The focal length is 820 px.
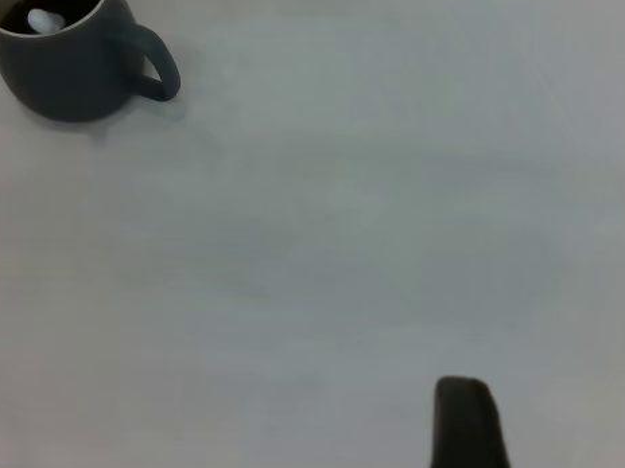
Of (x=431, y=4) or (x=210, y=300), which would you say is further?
(x=431, y=4)

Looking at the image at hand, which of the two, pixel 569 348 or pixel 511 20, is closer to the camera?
pixel 569 348

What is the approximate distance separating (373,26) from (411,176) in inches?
5.30

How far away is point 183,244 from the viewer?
0.522m

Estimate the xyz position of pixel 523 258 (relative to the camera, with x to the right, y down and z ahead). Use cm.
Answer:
(13.2, 1.6, 51.4)

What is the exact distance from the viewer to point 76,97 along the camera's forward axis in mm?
544

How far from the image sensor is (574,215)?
528mm

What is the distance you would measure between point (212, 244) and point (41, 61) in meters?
0.154

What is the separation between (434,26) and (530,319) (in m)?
0.238

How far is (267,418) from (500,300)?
0.517ft

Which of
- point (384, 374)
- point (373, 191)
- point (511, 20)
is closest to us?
point (384, 374)

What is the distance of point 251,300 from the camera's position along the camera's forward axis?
50.3 cm

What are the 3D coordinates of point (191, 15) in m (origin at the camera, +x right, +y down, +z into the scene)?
(-0.090, -0.164, 0.612)

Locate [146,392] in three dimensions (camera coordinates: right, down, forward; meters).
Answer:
(-0.095, 0.091, 0.476)

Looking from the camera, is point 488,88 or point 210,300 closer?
point 210,300

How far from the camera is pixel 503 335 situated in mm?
489

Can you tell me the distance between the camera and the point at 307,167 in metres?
0.548

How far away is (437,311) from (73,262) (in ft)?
0.745

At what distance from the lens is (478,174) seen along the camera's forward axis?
1.786 ft

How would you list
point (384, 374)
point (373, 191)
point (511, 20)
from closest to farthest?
point (384, 374)
point (373, 191)
point (511, 20)

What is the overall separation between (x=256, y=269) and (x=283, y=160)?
0.273 ft

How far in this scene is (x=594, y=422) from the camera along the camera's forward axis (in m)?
0.464

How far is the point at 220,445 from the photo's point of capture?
461 millimetres
